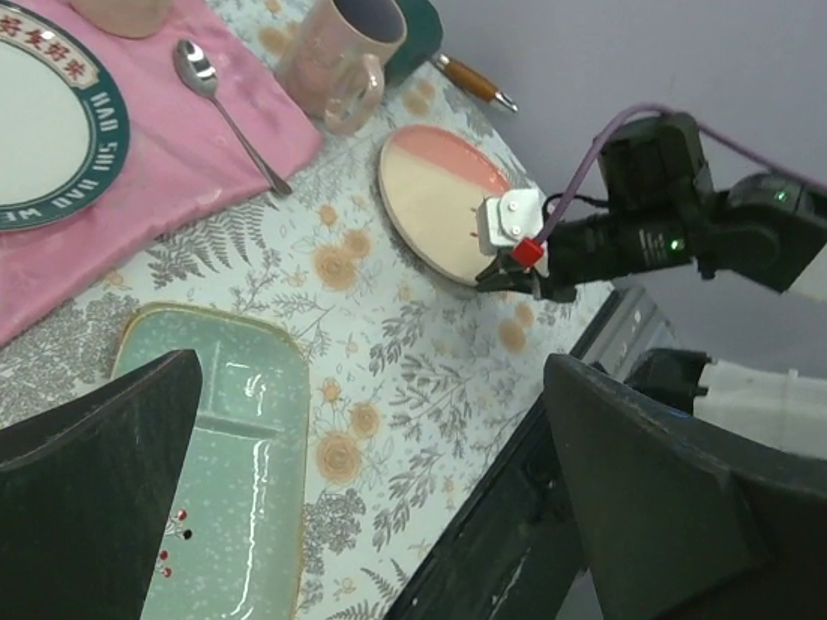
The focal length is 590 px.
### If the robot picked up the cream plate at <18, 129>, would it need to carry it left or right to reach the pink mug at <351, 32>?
right

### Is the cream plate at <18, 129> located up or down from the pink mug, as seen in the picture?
down

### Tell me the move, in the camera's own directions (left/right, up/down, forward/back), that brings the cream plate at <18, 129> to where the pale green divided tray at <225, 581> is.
right: 16.7 cm, down: 29.4 cm, back: 6.5 cm

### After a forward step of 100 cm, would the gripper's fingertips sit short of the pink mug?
no

